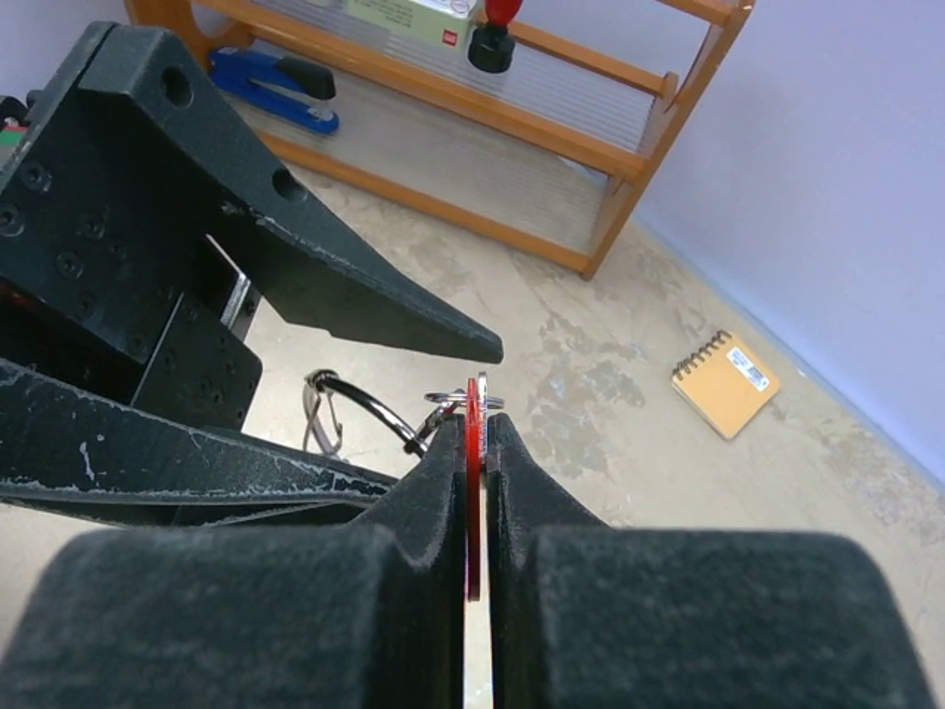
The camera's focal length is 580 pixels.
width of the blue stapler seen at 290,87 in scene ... 6.1 centimeters.
